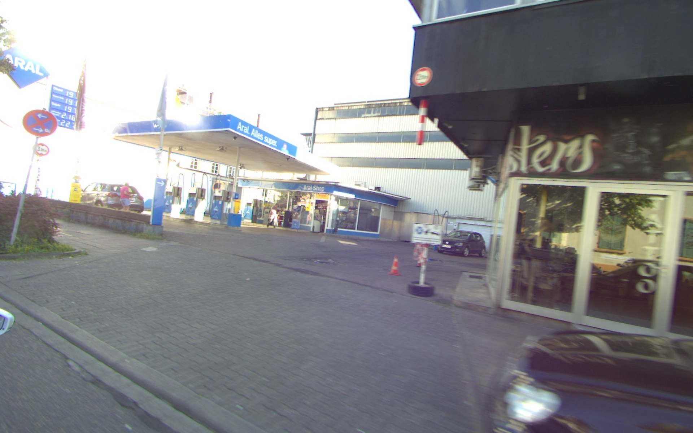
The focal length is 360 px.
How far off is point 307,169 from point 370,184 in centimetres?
926

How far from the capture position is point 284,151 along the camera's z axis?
1789 centimetres

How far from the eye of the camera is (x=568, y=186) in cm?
575

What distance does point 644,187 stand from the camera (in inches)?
209

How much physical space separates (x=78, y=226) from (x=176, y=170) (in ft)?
72.9

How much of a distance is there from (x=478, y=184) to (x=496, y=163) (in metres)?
0.76

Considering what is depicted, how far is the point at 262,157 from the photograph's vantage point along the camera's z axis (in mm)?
19440

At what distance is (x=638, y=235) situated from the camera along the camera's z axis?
396 inches

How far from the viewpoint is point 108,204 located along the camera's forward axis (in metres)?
15.6

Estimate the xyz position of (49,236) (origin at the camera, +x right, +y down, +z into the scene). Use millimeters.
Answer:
(-6756, 228, 8054)

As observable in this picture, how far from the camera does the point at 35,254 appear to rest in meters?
7.14

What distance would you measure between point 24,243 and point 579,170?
398 inches

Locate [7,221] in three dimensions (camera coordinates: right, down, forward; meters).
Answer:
(-7.07, -0.10, 7.40)

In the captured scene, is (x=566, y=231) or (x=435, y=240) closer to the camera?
(x=435, y=240)

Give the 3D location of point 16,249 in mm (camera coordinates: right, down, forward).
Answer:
(-6564, 435, 7042)

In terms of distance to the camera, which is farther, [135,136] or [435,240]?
[135,136]

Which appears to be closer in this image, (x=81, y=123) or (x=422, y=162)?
(x=81, y=123)

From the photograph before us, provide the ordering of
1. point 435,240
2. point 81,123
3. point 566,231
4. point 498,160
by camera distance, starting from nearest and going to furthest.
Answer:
point 435,240 → point 498,160 → point 566,231 → point 81,123

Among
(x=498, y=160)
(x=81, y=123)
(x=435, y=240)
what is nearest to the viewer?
(x=435, y=240)

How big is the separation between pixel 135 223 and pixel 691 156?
45.6ft

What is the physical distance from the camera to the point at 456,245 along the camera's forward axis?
1955 centimetres

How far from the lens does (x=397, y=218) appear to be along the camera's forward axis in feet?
95.0

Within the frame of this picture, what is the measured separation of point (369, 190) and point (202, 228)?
49.2 feet
